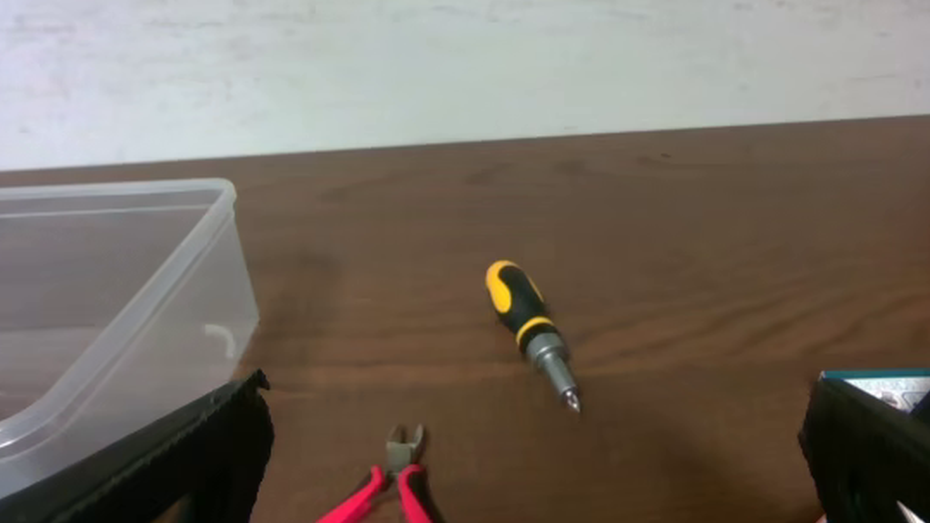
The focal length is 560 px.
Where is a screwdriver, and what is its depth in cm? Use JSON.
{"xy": [515, 294], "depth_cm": 35.1}
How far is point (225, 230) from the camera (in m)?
0.31
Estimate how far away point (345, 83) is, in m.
0.56
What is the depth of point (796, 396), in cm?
30.1
